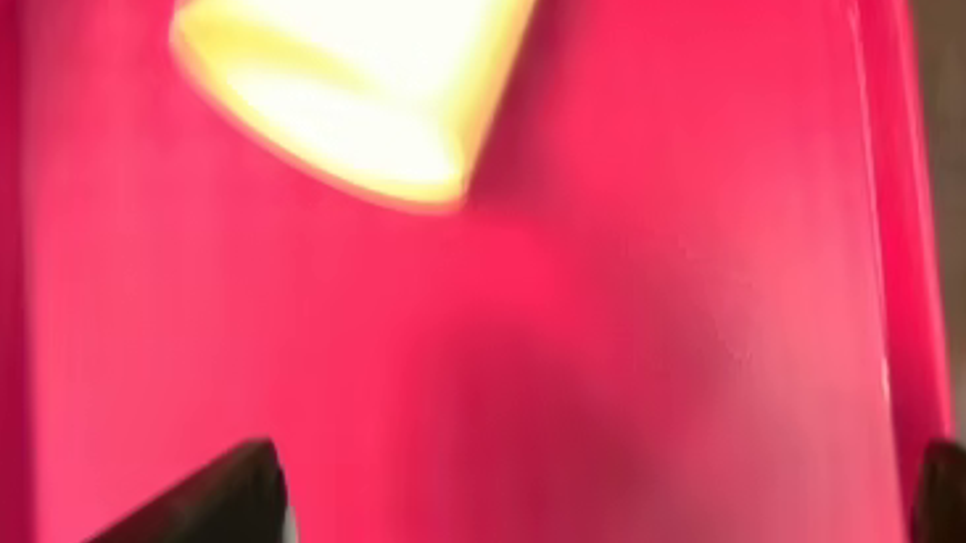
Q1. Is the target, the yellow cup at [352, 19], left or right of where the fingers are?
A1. Left.

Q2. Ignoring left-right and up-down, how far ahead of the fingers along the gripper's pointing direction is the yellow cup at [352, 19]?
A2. 104 millimeters.

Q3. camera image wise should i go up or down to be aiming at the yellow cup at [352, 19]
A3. Up.

